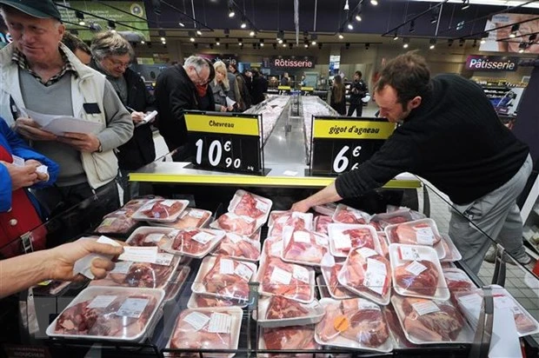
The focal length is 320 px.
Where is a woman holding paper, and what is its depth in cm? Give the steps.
Location: (222, 89)
Edges: (217, 61), (224, 111)
Size in the image = √((224 - 217)² + (111 - 61)²) = 50 px
Physical size ≈ 69.9 cm
Distance = focal length · physical size / size in the image = 320 · 69.9 / 50 = 447.4 cm
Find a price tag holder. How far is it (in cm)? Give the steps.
Location: (345, 142)
Edges: (310, 156), (394, 124)
Size in the image = √((394 - 310)² + (156 - 124)²) = 90 px
Physical size ≈ 43.4 cm
Distance = focal length · physical size / size in the image = 320 · 43.4 / 90 = 154.3 cm
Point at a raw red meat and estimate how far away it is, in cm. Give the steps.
Location: (104, 319)
Edges: (56, 325), (152, 311)
Size in the image = √((152 - 56)² + (325 - 311)²) = 97 px
Physical size ≈ 30.8 cm
Distance = focal length · physical size / size in the image = 320 · 30.8 / 97 = 101.6 cm
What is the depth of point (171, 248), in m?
1.30
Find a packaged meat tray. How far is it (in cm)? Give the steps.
Location: (109, 314)
Edges: (49, 326), (160, 304)
Size in the image = √((160 - 49)² + (326 - 304)²) = 113 px
Physical size ≈ 36.5 cm
Distance = focal length · physical size / size in the image = 320 · 36.5 / 113 = 103.4 cm
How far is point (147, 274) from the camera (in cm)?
117.9
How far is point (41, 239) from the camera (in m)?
1.23
